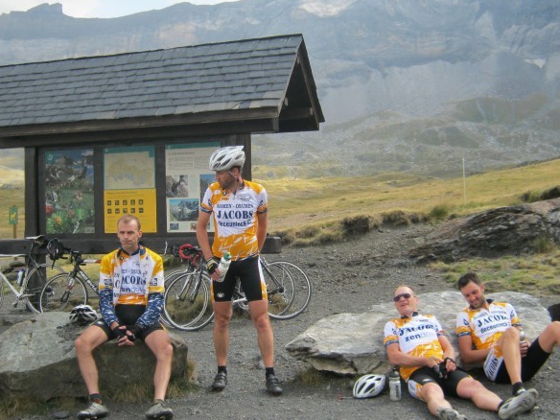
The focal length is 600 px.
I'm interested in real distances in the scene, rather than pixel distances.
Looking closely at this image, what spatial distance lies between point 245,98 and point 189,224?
2.43 m

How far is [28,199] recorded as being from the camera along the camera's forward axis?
11459 millimetres

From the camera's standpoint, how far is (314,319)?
9.59 meters

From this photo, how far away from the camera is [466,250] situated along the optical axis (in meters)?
13.2

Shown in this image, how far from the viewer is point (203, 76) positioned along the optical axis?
1080 cm

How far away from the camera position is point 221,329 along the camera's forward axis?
20.4ft

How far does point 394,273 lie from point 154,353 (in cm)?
772

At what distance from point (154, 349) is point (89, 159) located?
20.8 ft

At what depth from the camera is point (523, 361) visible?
5682 millimetres

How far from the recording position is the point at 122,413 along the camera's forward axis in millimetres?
5509

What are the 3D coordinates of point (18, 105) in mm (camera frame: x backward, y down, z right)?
(-11551, -2005, -5033)

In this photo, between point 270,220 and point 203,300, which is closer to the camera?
point 203,300

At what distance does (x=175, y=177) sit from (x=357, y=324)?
497cm

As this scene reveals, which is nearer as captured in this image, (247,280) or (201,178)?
(247,280)

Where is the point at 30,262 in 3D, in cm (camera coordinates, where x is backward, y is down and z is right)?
(-1135, 98, -471)

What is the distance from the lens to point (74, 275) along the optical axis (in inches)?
414

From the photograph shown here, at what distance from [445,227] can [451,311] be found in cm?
801

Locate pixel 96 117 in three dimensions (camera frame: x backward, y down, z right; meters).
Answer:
(-10.51, -1.62, -3.22)

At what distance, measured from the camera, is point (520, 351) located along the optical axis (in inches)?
221

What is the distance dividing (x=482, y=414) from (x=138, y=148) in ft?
25.5

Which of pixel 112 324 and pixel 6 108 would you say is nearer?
pixel 112 324

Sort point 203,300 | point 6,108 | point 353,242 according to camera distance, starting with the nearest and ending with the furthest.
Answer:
point 203,300, point 6,108, point 353,242

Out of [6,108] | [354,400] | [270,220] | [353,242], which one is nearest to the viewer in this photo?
[354,400]
